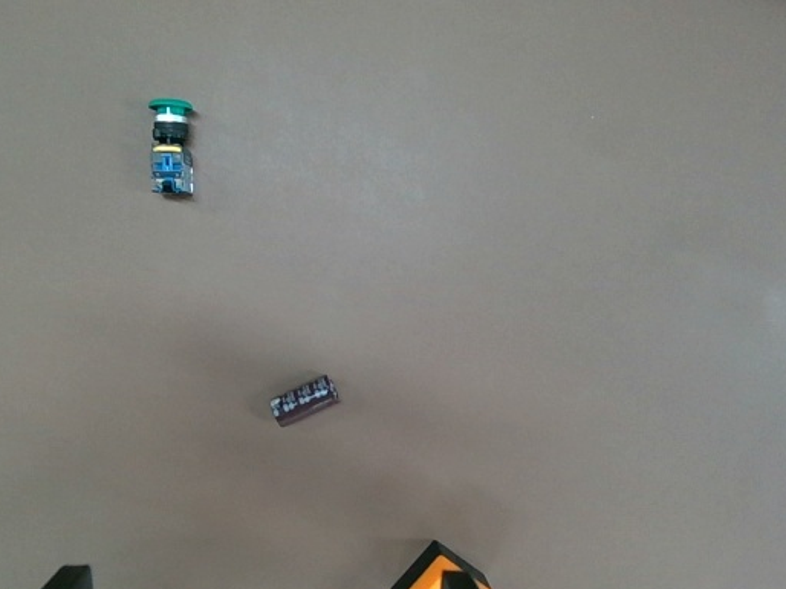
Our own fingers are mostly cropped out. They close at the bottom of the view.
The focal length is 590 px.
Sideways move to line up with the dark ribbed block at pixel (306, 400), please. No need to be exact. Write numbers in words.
Right: one centimetre.
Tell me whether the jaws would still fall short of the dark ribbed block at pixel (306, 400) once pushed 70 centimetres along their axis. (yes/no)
No.
